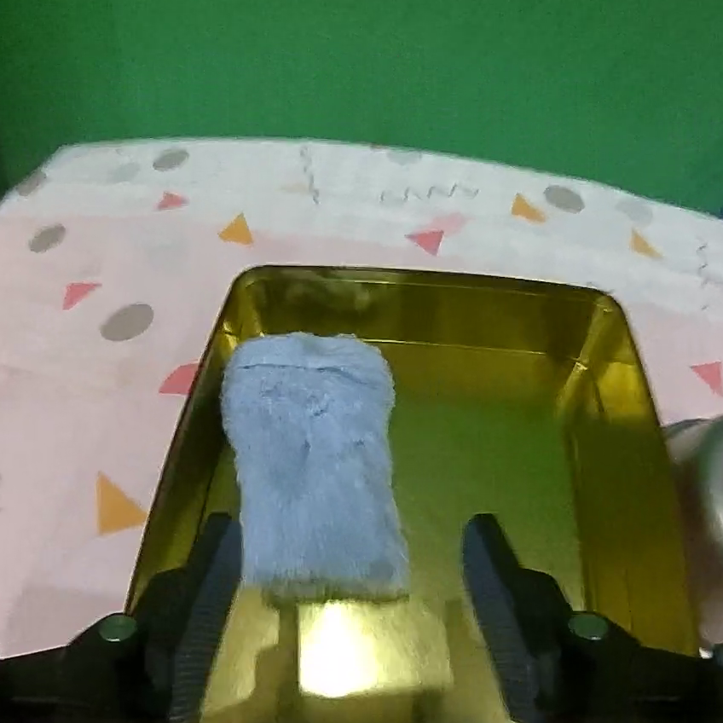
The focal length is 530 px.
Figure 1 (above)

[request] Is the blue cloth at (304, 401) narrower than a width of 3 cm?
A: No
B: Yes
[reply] A
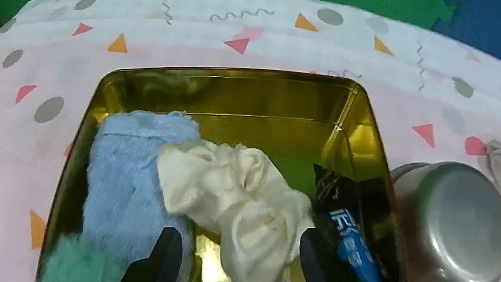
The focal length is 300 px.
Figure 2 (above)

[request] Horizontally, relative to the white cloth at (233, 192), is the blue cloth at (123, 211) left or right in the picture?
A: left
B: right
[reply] A
